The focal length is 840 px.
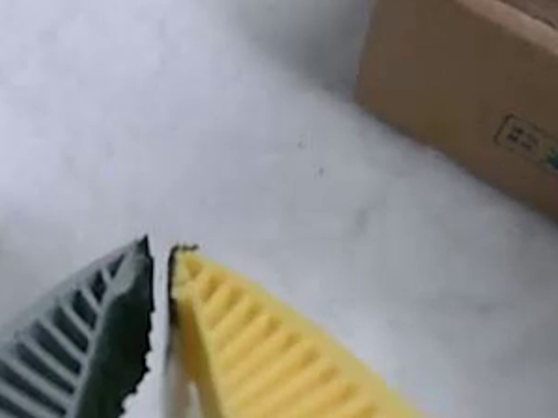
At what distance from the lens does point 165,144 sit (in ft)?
0.63

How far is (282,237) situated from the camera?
0.19 metres

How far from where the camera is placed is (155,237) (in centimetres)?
18.5

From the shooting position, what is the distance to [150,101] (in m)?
0.20

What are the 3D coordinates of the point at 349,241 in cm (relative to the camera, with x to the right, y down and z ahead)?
(1.5, 0.7, 18.6)

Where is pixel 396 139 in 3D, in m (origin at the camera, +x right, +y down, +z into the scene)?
(0.027, -0.016, 0.195)

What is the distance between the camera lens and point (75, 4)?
207 millimetres

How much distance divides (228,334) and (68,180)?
0.09m

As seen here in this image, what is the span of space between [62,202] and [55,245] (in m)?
0.01

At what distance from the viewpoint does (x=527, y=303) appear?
7.15 inches

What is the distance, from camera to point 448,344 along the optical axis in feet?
0.58

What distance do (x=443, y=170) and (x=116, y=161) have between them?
74 millimetres

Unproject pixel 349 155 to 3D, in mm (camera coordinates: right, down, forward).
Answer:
(16, -12, 193)

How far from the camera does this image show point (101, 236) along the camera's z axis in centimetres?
18.5

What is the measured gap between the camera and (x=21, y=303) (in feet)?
0.59

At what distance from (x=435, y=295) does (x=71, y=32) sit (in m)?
0.11

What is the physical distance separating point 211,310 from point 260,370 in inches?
0.56
